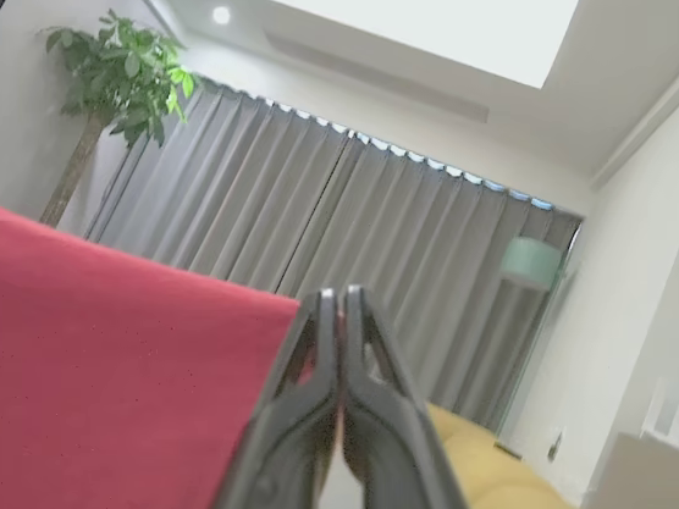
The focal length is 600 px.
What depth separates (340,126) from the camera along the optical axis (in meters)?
3.90

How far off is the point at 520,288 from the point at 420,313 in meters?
0.61

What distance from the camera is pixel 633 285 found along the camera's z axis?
2.01 metres

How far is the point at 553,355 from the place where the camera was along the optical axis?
9.195ft

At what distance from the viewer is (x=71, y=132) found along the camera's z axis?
11.642 ft

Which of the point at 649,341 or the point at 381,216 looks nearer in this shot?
the point at 649,341

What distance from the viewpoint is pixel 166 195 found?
4.02 metres

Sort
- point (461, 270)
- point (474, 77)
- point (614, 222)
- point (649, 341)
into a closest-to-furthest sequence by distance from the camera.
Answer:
point (649, 341)
point (614, 222)
point (474, 77)
point (461, 270)

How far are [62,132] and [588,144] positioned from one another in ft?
9.75

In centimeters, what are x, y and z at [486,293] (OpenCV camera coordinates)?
(88.2, 23.5, 361.8)

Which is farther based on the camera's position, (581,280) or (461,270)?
(461,270)

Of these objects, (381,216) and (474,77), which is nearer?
(474,77)

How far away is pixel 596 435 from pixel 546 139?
2.13 metres

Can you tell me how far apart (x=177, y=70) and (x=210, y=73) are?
2.184 ft

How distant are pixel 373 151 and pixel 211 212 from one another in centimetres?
112.4

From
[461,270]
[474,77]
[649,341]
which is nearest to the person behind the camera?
[649,341]

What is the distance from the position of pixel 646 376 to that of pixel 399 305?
2054 mm

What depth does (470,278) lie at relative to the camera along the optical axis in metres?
3.65

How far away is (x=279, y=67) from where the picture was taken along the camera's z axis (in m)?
4.04

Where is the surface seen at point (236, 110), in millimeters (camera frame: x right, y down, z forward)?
(-699, -975, 4078)

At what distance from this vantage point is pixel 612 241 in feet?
8.55

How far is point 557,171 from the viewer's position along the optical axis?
3650 mm

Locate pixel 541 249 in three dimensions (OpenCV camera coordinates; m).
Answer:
(1.039, -0.024, 3.105)
